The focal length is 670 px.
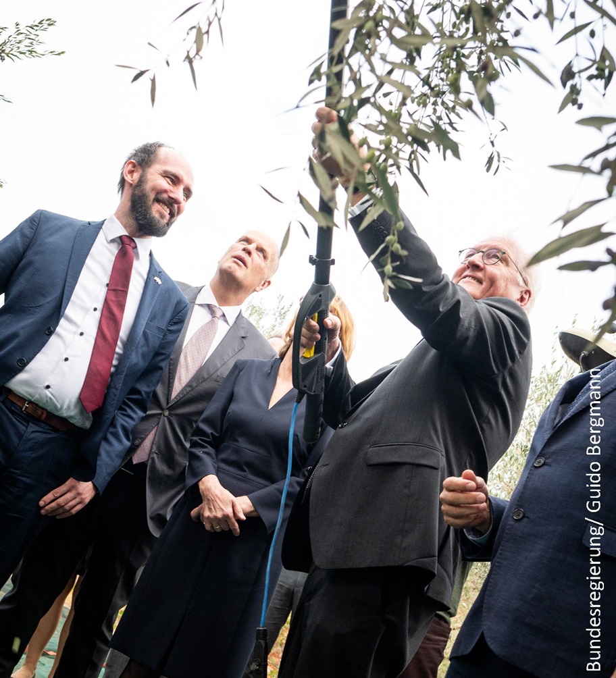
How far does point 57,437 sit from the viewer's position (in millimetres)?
2885

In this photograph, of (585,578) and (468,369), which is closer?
(585,578)

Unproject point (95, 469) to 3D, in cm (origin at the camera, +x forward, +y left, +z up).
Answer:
(292, 93, -57)

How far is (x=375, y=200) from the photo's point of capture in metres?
0.82

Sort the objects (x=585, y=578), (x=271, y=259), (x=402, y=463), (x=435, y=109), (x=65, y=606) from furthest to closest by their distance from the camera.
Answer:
(x=65, y=606)
(x=271, y=259)
(x=402, y=463)
(x=585, y=578)
(x=435, y=109)

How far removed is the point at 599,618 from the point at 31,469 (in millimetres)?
2246

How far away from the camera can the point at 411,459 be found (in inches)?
75.6

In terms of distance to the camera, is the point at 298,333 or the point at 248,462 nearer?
the point at 298,333

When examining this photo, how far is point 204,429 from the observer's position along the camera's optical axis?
10.2ft

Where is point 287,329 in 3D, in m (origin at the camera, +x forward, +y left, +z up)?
(3.81, 0.12, 0.05)

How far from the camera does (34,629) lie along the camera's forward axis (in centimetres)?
299

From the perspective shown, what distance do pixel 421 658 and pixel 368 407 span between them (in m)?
1.81

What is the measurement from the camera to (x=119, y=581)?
3.21 m

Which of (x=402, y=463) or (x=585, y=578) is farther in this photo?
(x=402, y=463)

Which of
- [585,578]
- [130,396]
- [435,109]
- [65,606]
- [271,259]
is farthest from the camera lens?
[65,606]

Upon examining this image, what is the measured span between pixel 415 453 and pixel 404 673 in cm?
186

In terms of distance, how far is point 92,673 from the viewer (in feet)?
10.3

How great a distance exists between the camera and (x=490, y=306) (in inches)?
87.2

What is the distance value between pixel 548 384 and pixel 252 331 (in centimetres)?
730

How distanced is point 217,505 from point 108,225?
1.51 metres

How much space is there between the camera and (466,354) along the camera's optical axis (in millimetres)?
1974

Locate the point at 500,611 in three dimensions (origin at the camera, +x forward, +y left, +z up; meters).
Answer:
(1.63, -0.47, -0.67)

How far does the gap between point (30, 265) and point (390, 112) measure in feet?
7.99
